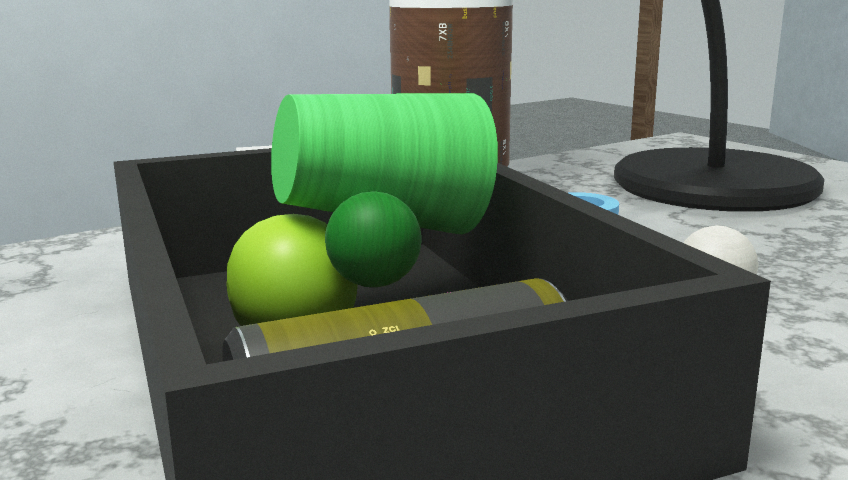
(1) The ball at (373, 239) — depth?
Solution: 13.6 inches
(2) What is the depth separation between pixel (320, 333) and pixel (225, 86), the farther of the two?
Solution: 27.0 inches
(3) Please determine whether pixel (40, 463) is closer to the camera than pixel (546, 233).
Solution: yes
